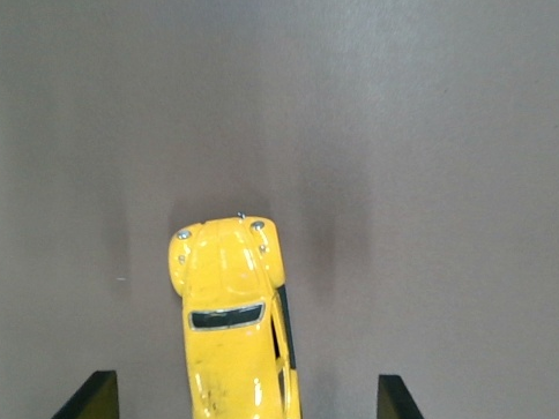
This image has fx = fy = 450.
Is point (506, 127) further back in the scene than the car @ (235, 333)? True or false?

True

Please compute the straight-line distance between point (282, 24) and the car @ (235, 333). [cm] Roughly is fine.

Roughly 13 centimeters in a straight line.

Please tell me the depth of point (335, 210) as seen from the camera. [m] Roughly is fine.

Maybe 0.19 meters.

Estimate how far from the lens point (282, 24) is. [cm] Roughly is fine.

The camera is 19 centimeters from point (282, 24).

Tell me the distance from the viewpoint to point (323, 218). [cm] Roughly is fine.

I'd say 19 centimeters.

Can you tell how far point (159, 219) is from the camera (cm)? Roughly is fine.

That's 19 centimeters.

